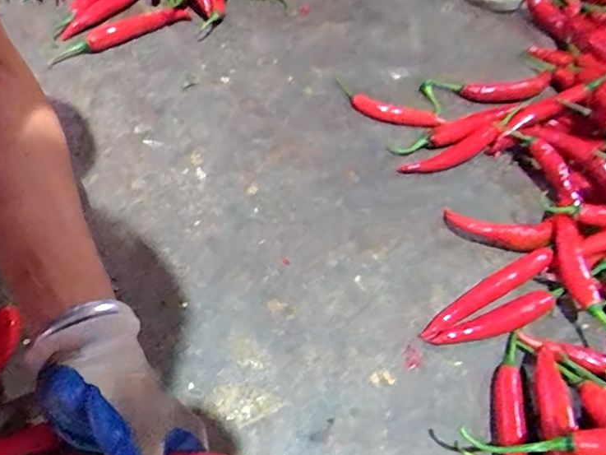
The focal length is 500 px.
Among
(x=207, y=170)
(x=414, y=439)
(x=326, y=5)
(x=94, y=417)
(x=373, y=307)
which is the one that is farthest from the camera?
(x=326, y=5)

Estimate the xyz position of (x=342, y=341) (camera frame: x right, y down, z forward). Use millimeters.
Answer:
(30, 89, 391)

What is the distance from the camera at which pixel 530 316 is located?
0.398 metres

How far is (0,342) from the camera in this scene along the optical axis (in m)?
0.348

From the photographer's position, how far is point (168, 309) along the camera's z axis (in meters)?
0.385

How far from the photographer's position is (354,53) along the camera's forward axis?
2.003ft

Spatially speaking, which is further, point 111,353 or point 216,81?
point 216,81

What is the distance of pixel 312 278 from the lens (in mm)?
418

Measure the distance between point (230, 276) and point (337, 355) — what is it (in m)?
0.107

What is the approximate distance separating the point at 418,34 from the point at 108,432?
53.7 centimetres

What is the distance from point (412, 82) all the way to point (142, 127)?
29.2cm

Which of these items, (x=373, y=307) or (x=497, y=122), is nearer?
(x=373, y=307)

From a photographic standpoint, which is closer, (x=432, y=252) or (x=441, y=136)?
(x=432, y=252)

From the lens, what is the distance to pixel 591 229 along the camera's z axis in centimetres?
43.7

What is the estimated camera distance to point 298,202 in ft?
1.506

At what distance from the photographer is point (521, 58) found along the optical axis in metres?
0.603

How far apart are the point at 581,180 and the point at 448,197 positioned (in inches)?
4.99

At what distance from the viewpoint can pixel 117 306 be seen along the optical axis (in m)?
0.287

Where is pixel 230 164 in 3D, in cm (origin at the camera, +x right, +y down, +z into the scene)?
(-6.9, -5.9, 47.5)

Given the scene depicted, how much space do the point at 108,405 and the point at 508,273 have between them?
0.324 m

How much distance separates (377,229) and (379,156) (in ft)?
0.280

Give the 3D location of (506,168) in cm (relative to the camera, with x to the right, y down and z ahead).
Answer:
(19.8, -5.7, 51.3)

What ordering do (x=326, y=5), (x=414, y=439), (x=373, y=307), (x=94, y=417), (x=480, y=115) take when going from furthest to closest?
(x=326, y=5) → (x=480, y=115) → (x=373, y=307) → (x=414, y=439) → (x=94, y=417)
